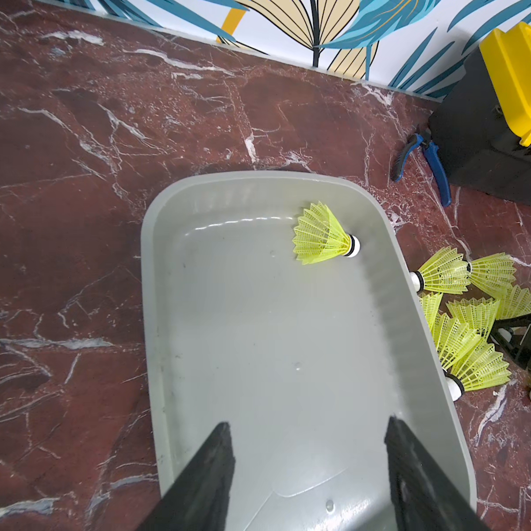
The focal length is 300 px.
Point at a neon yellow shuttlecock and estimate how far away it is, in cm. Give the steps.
Location: (492, 270)
Edges: (487, 256), (500, 295)
Size in pixels = √((500 - 487)² + (295 - 256)²) = 41 px
Real size ≈ 5.7 cm
Distance from the camera = focal length · real size / size in pixels = 300 · 5.7 / 41 = 41.7 cm
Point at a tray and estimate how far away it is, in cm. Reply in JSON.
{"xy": [288, 349], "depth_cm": 30.9}
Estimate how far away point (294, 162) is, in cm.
40.3
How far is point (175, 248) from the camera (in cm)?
29.2
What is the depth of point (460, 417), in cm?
37.2
